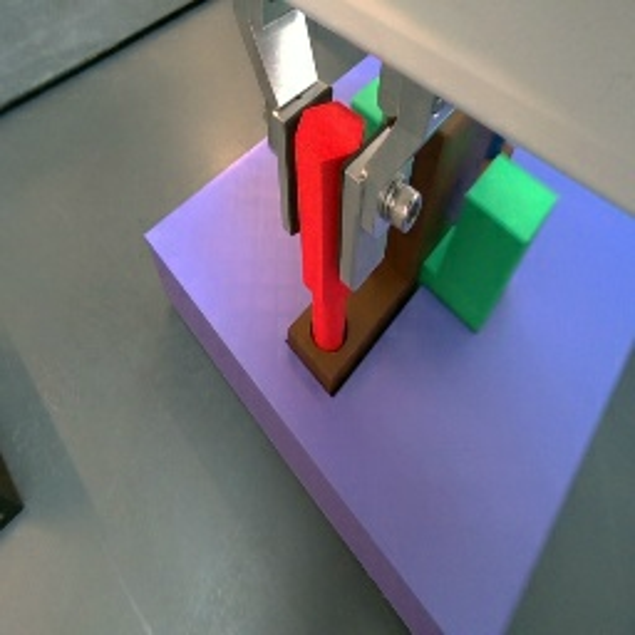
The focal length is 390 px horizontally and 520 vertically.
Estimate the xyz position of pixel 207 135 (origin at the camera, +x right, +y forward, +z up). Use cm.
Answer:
(-9.2, 34.2, 12.1)

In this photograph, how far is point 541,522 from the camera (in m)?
0.167

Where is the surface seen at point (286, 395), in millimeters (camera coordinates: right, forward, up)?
(-12, 188, -29)

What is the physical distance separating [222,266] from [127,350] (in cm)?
8.9

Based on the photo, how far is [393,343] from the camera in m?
0.201

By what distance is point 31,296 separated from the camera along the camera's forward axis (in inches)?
10.62

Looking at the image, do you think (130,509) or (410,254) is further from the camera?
(130,509)

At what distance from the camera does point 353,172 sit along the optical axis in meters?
0.115

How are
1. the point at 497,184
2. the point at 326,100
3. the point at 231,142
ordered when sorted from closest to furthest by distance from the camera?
the point at 326,100 < the point at 497,184 < the point at 231,142

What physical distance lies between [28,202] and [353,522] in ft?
1.015

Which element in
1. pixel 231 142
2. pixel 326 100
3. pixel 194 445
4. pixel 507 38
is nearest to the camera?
pixel 507 38

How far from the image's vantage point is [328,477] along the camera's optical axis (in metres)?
0.173

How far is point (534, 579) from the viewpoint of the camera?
0.678 feet

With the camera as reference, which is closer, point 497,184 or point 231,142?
point 497,184

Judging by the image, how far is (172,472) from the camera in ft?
0.735

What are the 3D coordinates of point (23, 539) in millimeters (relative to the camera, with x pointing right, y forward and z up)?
(-155, 208, -90)

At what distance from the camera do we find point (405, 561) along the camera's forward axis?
15.9cm

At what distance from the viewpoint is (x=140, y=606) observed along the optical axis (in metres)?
0.197

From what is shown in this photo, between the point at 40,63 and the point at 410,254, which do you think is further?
the point at 40,63

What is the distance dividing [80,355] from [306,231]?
0.189 meters

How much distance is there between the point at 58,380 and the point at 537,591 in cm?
29.6

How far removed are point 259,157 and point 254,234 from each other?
1.97 inches

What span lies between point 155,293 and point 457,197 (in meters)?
0.204
